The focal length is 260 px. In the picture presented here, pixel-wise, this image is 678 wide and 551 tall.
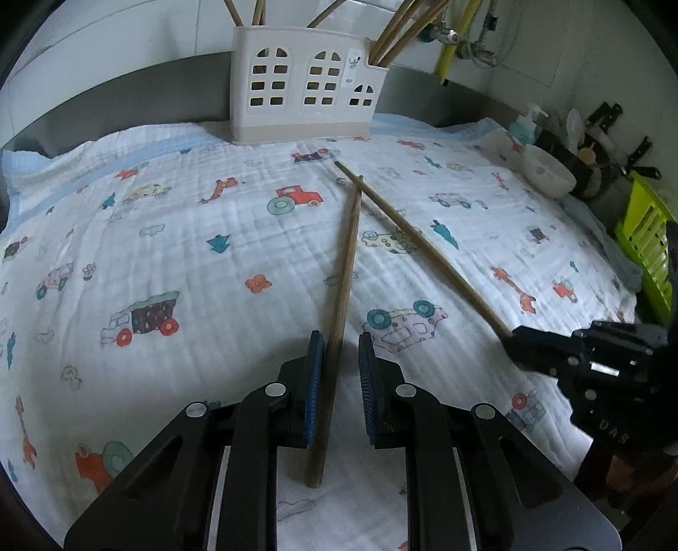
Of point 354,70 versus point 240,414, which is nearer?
point 240,414

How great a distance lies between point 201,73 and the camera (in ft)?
0.741

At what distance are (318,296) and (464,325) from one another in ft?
0.299

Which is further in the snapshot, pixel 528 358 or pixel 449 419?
pixel 528 358

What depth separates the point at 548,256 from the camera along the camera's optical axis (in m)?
0.224

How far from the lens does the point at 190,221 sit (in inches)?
6.52

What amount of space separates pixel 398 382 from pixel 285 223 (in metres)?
0.134

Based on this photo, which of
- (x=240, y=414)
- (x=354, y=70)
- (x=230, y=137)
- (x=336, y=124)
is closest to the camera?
(x=240, y=414)

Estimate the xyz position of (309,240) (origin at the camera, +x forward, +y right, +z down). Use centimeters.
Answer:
(17.2, -2.1, -2.3)

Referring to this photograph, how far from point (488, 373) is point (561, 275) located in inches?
7.11

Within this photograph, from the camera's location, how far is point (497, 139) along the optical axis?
1.345ft

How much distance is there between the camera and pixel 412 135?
37.5 cm

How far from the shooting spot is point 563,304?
0.178 meters

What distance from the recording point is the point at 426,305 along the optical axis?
15.3cm

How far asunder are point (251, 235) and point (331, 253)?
5.5 centimetres

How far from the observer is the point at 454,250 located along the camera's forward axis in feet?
0.625

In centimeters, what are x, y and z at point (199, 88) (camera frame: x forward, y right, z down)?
(24.0, -18.6, -24.4)

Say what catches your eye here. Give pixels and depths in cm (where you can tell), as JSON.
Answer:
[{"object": "yellow hose", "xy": [449, 47]}, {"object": "green rack", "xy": [648, 237]}, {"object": "printed cloth", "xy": [170, 237], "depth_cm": 15.2}, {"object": "white bowl", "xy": [547, 170], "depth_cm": 31.7}, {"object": "soap bottle", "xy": [526, 123], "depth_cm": 38.0}, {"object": "white house-shaped utensil holder", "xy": [305, 93], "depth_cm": 23.9}]
